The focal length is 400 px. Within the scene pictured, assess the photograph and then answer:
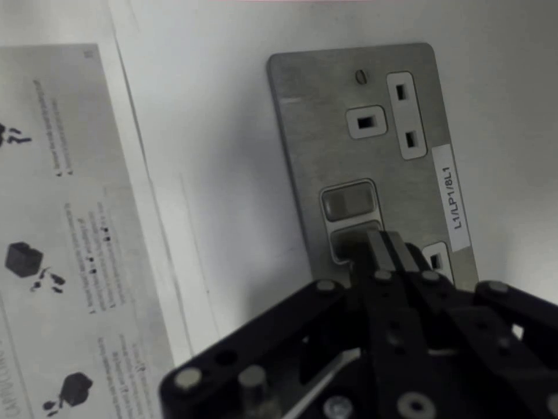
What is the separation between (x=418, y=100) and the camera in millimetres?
184

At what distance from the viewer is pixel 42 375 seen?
13.0 cm

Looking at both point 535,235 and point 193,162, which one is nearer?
point 193,162

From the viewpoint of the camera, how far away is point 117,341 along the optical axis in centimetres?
13.8

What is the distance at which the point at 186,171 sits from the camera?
0.489ft

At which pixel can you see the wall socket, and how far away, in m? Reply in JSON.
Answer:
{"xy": [366, 163], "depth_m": 0.173}

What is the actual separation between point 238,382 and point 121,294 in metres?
0.069

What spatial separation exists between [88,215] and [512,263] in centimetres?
19.7

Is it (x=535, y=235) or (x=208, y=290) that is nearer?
(x=208, y=290)

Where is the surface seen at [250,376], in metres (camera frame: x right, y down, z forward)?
(-0.006, 0.036, 0.087)

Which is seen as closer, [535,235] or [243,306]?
[243,306]

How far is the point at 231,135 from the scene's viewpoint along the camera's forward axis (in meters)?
0.155

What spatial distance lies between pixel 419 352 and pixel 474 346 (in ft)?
0.045

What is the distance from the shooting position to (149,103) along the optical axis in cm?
14.6

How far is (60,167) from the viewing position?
13.5cm

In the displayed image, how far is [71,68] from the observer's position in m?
0.137

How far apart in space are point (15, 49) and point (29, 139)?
0.095 feet

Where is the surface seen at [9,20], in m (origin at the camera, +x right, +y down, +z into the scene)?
(-0.085, -0.060, 0.132)
